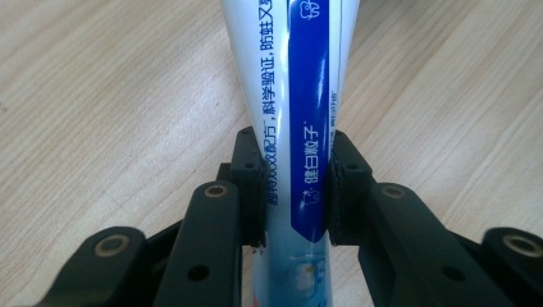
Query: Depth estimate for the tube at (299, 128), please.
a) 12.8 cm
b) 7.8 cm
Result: b)
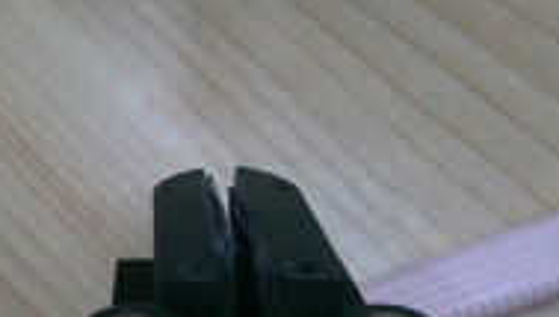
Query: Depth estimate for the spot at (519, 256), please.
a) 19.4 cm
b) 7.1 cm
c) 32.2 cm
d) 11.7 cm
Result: d)
